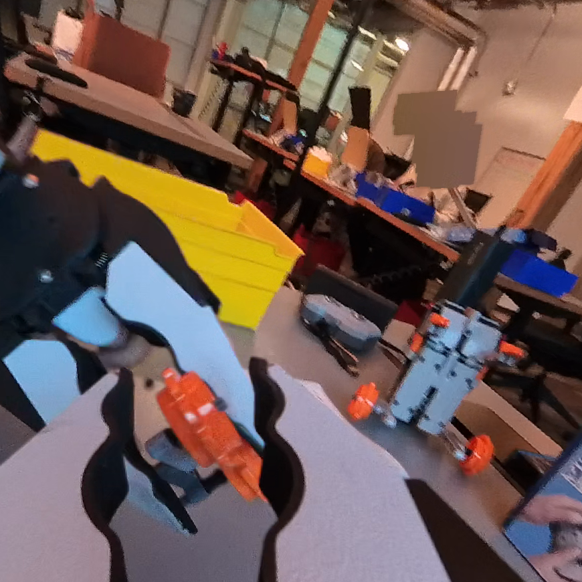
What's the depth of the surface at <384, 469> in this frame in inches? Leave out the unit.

3.8

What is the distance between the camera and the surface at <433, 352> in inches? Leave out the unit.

21.0

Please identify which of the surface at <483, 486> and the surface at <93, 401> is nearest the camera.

surface at <93, 401>

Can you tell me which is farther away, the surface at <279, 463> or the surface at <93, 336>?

surface at <93, 336>

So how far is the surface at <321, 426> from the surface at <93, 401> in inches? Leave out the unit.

1.9

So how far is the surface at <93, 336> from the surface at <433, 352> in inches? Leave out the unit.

14.9

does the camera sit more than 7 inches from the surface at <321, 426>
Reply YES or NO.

NO.

